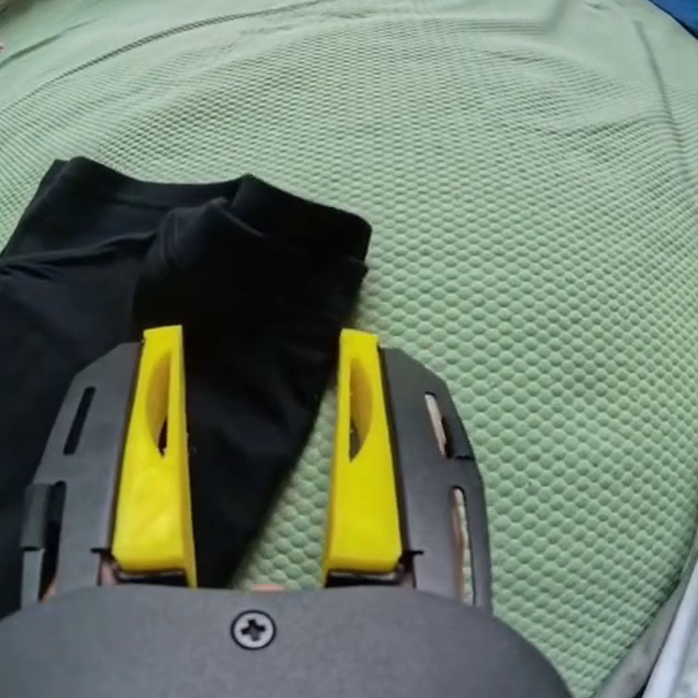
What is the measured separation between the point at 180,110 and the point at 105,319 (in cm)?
19.8

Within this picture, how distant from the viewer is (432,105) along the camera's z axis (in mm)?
242

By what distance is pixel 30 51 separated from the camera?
0.400 meters

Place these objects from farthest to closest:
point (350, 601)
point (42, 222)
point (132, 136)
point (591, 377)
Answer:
point (132, 136), point (42, 222), point (591, 377), point (350, 601)

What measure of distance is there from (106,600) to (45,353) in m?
0.184

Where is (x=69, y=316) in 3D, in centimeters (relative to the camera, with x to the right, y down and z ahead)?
(-15.6, -1.8, 17.1)

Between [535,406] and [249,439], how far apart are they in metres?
0.128

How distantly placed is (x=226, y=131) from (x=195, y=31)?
0.837 feet

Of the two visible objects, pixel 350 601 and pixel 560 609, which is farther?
pixel 560 609

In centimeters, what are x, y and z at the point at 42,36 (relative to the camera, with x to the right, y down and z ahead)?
(-57.9, -65.0, 42.2)

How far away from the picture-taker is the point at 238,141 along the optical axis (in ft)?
0.763

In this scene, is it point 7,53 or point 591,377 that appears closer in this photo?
point 591,377

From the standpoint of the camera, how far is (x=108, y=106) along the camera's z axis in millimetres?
268

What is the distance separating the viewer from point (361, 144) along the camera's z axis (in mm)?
225

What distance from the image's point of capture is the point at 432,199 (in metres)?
0.205

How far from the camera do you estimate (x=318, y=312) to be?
167 millimetres

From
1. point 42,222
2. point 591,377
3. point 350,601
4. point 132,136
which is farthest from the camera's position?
point 132,136

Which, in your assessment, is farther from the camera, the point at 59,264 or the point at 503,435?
the point at 59,264

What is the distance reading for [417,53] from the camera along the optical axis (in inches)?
10.73

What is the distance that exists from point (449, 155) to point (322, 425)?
0.183 metres

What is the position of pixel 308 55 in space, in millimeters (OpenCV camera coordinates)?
(-23, -257, 272)

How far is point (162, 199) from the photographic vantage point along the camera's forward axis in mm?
203

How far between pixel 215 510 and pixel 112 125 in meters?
0.325
